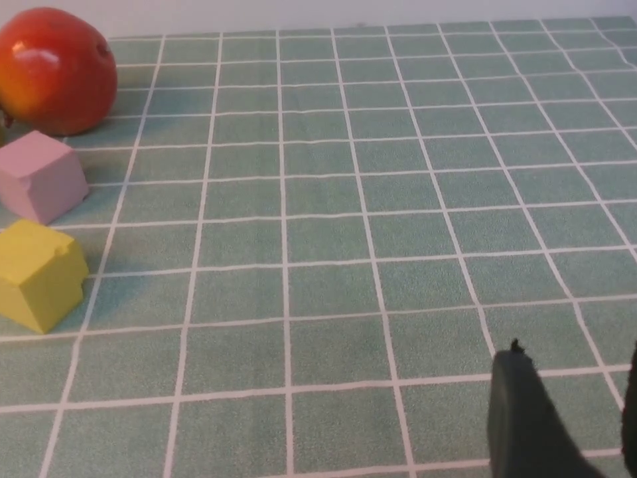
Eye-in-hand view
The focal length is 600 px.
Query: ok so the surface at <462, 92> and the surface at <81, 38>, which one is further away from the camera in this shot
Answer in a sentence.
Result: In terms of distance to the camera, between the surface at <462, 92> and the surface at <81, 38> the larger belongs to the surface at <462, 92>.
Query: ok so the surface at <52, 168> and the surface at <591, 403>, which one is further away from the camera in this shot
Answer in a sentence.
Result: In terms of distance to the camera, between the surface at <52, 168> and the surface at <591, 403> the larger belongs to the surface at <52, 168>.
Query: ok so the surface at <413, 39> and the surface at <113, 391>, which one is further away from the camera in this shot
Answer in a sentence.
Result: In terms of distance to the camera, between the surface at <413, 39> and the surface at <113, 391> the larger belongs to the surface at <413, 39>.
